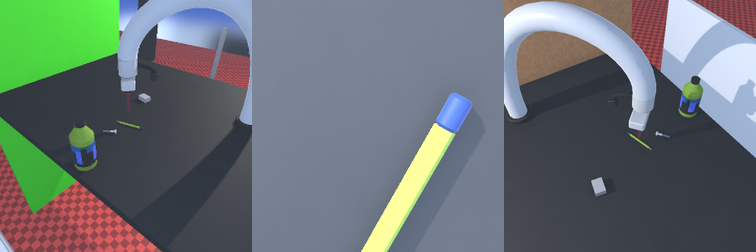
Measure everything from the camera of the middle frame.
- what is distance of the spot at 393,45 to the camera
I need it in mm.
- 182mm
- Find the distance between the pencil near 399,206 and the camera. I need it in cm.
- 18.5cm
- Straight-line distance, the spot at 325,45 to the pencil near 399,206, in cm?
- 5.4cm
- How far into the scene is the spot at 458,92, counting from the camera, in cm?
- 18.6cm
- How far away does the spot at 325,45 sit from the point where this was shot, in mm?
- 180mm
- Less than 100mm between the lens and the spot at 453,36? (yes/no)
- no
